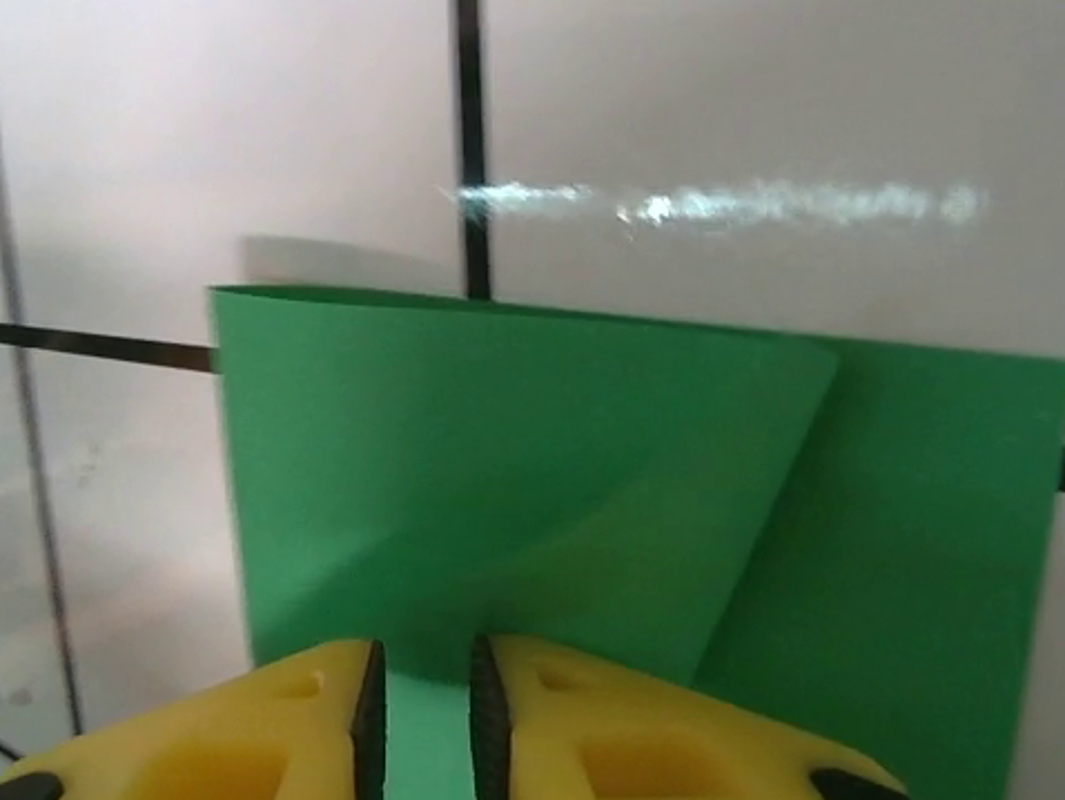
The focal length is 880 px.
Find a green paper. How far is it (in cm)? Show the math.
Location: (460, 469)
Edge pixels: (240, 519), (1032, 613)
Apparent size = sqrt((1032 - 240)^2 + (613 - 519)^2) = 798 px
True size: about 9.2 cm
Depth = focal length * true size / apparent size = 880 * 9.2 / 798 = 10.1 cm
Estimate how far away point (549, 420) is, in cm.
9.3
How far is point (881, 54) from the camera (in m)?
0.07
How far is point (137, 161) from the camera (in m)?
0.13
